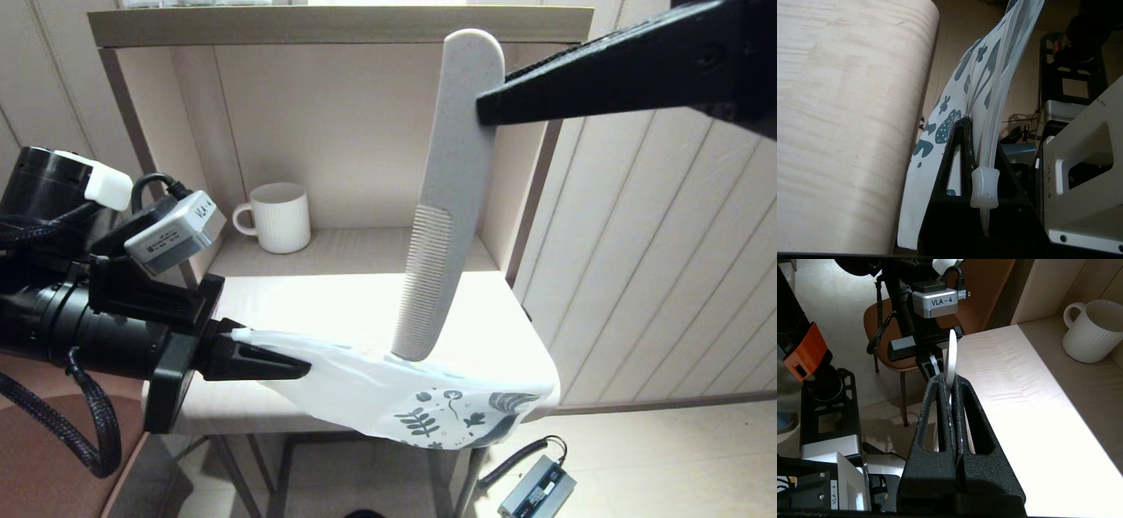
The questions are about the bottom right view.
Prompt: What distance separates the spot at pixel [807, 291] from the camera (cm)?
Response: Approximately 178.3 cm

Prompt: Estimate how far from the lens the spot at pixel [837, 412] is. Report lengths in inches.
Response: Approximately 24.2 in

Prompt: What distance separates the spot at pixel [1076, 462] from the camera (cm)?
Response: Approximately 41.1 cm

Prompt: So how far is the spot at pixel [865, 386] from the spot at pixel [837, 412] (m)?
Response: Approximately 0.728 m

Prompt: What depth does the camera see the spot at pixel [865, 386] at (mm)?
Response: Approximately 1316 mm

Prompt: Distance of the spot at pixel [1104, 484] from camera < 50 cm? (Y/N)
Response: Y

